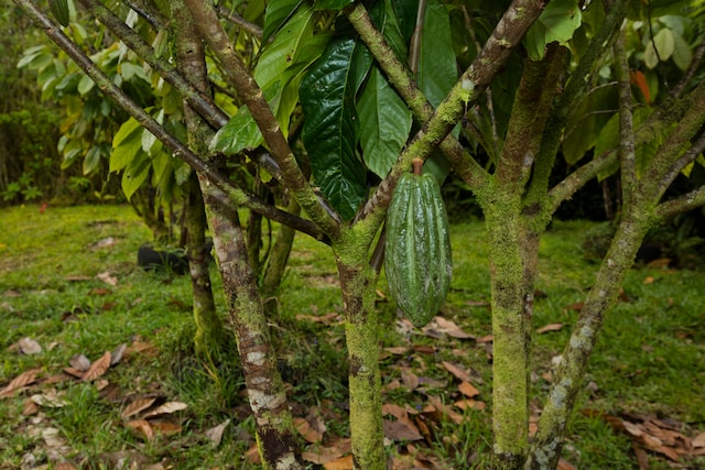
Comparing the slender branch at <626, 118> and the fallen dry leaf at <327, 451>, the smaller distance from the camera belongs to the slender branch.
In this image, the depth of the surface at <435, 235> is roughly nine hundred sixty-nine millimetres.
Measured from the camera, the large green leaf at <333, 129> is one thousand twenty-nine millimetres away.
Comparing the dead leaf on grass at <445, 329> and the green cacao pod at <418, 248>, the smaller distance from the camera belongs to the green cacao pod.
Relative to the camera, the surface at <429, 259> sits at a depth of nine hundred seventy-three millimetres.
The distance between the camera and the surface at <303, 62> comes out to one thousand forty-one millimetres.
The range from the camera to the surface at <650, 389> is two thousand fifty-six millimetres.
